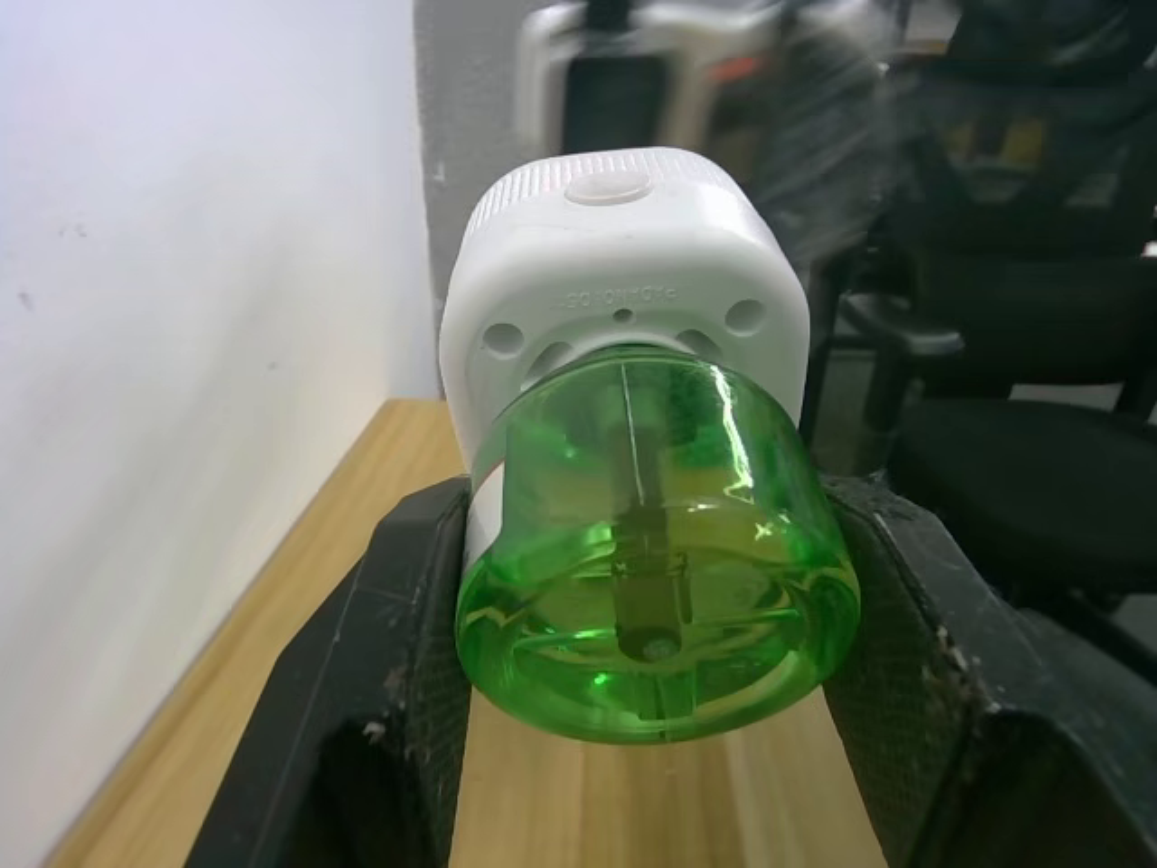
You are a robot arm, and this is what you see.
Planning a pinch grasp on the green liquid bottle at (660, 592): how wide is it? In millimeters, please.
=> 39 mm
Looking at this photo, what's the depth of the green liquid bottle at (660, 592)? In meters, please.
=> Approximately 0.069 m.
